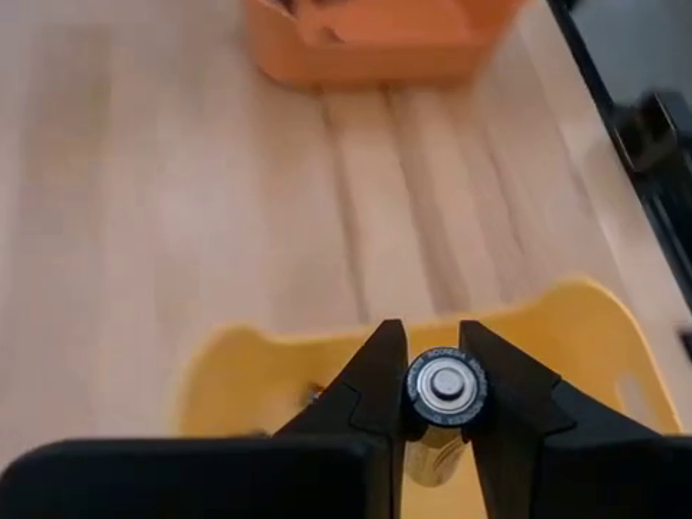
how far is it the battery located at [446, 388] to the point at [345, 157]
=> approx. 26.9 cm
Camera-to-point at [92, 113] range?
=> approx. 32.0 cm
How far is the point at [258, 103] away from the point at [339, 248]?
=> approx. 12.6 cm
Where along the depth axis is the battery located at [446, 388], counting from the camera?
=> approx. 7.6 cm
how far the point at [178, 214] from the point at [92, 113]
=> approx. 9.5 cm
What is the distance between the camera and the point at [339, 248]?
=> approx. 29.8 cm
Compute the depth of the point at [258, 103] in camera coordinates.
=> approx. 34.0 cm
